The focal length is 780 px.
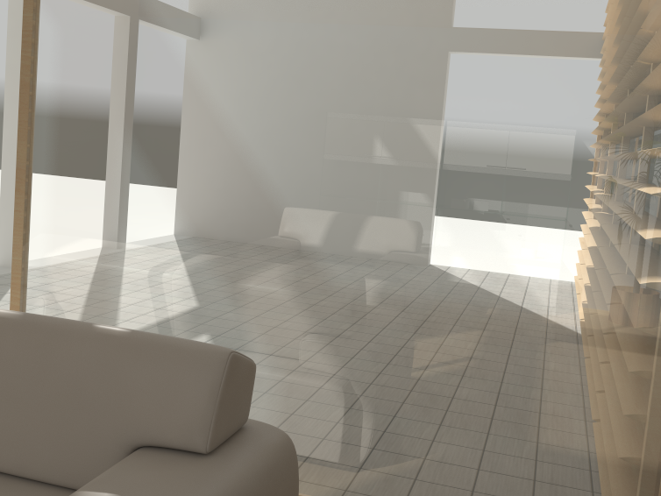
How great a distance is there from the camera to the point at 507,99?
2.62m

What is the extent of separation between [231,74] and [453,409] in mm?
1465

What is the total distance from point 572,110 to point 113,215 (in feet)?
5.83

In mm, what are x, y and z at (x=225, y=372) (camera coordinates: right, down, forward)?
(-286, 340, 2130)

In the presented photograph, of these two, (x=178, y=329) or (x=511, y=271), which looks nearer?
(x=511, y=271)

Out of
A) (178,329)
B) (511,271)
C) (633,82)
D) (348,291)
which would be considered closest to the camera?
(633,82)

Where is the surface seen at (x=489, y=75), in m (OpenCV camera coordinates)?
(0.54, -0.58, 2.62)

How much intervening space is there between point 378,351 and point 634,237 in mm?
958

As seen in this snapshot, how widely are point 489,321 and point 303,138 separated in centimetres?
93

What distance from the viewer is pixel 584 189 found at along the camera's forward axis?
8.45 feet

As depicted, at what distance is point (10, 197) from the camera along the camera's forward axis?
3.24m

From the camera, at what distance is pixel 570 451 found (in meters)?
2.68

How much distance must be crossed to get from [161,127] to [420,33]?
105 cm

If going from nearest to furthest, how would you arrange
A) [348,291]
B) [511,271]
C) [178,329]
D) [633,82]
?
[633,82] < [511,271] < [348,291] < [178,329]

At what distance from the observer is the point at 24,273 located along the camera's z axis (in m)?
3.23

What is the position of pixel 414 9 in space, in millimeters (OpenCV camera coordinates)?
(290, -828, 2671)

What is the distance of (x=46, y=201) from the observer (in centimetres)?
317

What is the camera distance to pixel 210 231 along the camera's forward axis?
9.76ft

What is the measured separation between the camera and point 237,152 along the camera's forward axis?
2.91 meters

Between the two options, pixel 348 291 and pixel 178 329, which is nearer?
pixel 348 291

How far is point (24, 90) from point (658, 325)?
2.56 metres

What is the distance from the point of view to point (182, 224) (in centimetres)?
301

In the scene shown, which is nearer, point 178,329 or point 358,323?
point 358,323
